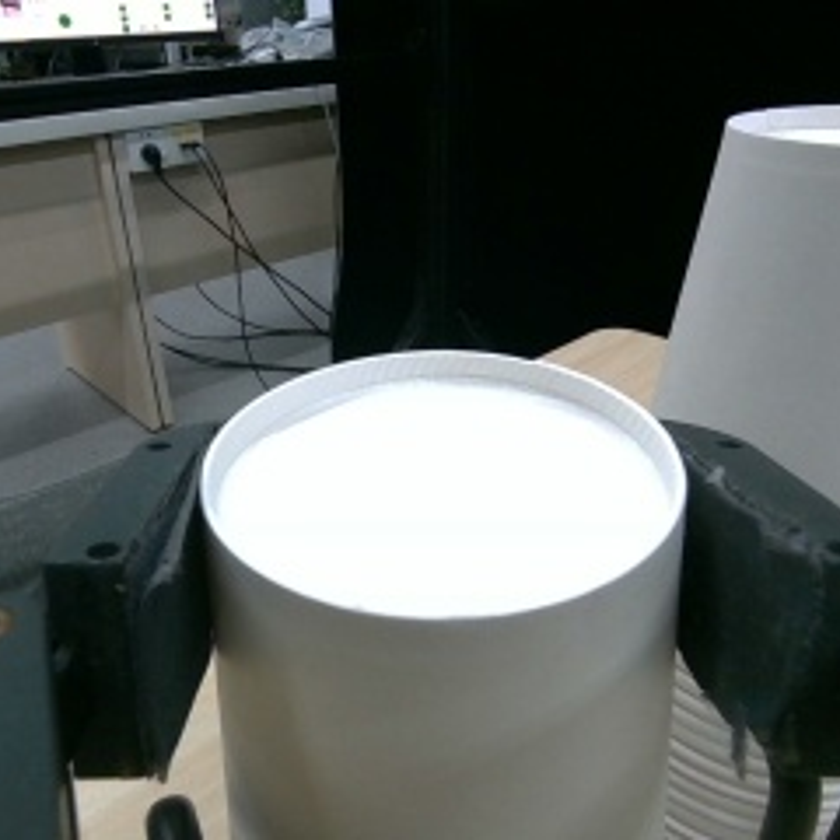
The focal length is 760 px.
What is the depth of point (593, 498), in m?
0.084
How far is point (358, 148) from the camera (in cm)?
135.8
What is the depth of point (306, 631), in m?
0.073
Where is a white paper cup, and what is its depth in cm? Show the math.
Location: (442, 484)
Edge pixels: (215, 595), (673, 595)
Size in the image = 673 - 215 = 458 px
True size ~ 4.8 cm
Distance = focal length * true size / size in the image = 760 * 4.8 / 458 = 8.0 cm
